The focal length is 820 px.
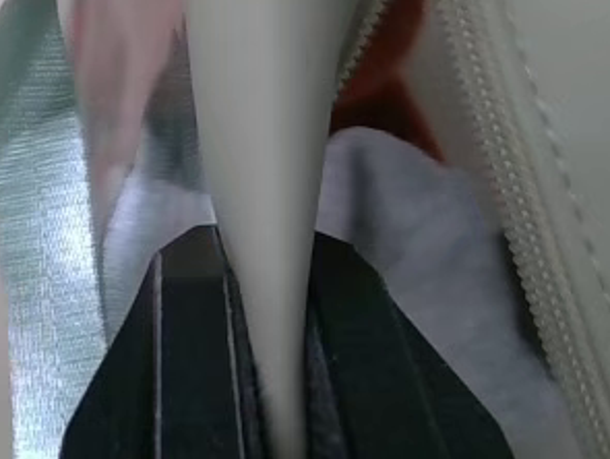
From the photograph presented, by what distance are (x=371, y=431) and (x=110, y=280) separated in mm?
68

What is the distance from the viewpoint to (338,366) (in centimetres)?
6.7

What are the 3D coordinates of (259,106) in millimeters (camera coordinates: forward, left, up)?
(74, 4, 11)

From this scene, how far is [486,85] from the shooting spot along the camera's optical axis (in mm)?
92

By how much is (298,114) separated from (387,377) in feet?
0.080

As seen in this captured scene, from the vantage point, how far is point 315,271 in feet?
0.249

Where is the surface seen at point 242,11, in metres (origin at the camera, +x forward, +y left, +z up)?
(0.075, 0.006, 0.020)

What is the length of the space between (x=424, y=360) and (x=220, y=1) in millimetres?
38

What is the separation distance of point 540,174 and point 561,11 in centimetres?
1.8

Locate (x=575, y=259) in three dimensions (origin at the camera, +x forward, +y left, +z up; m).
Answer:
(0.089, -0.027, -0.003)

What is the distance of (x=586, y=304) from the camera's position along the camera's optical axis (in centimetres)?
9.0

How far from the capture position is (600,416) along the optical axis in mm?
91

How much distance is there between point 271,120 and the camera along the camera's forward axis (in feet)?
0.242

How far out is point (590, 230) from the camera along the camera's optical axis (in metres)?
0.089

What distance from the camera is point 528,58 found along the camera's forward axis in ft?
0.297

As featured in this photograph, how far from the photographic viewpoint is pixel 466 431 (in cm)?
6.6
